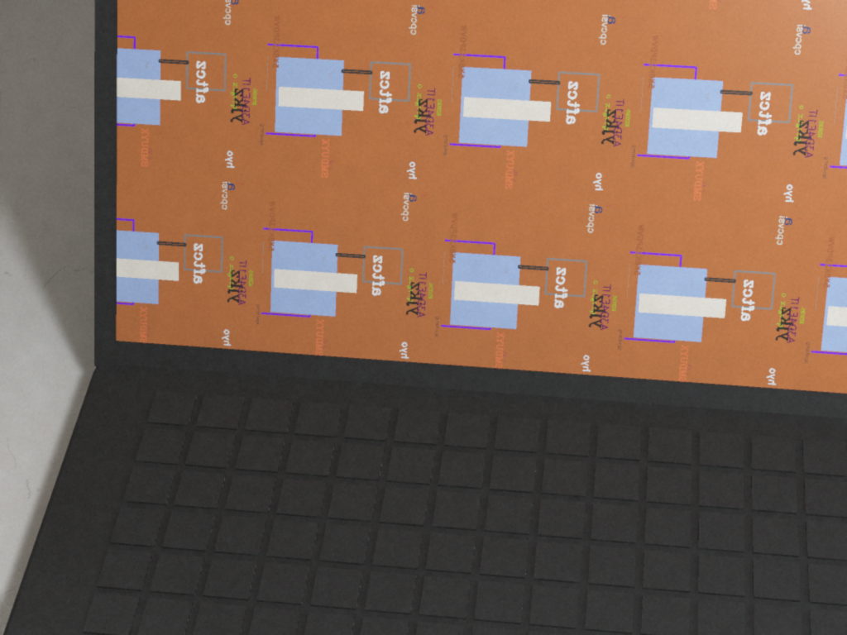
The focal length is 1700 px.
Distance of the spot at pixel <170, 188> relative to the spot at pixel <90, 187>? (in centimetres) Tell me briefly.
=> approx 12.3 centimeters
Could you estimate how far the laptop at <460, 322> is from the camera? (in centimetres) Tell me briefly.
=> 65.2 centimeters.
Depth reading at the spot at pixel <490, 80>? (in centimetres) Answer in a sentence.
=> I'd estimate 63.0 centimeters.
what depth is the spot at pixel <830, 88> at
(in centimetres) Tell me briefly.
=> Around 61.6 centimeters.
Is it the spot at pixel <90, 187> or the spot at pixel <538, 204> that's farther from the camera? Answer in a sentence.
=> The spot at pixel <90, 187> is further away.
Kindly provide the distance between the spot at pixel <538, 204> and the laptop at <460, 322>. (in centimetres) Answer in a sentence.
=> I get 5.5 centimeters.
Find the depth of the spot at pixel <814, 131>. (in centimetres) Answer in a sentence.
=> The camera is 62.0 centimeters from the spot at pixel <814, 131>.
